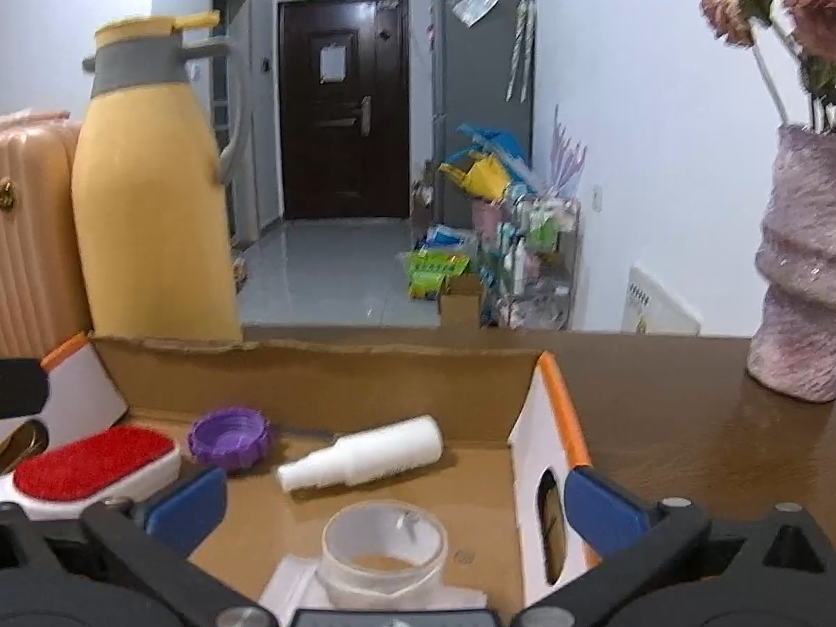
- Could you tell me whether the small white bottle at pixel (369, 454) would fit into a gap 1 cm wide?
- No
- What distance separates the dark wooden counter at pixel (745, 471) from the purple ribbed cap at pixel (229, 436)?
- About 34.8 cm
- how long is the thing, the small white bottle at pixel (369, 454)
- About 9.9 cm
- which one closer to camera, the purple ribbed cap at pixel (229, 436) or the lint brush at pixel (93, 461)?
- The lint brush
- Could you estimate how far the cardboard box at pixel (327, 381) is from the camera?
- About 32.6 cm
